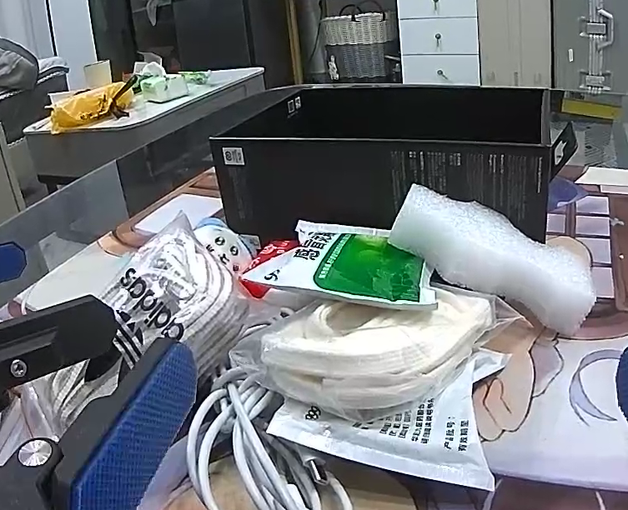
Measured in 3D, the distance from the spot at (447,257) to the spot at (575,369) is 71 millimetres.
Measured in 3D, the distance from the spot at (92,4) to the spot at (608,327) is 3347 millimetres.
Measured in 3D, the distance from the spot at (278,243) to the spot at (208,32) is 2454 millimetres.
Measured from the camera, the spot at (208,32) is 2389 millimetres away.
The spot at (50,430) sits 190 millimetres from the camera.
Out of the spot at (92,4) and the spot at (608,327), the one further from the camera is the spot at (92,4).
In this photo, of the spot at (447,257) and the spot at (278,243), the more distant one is the spot at (278,243).
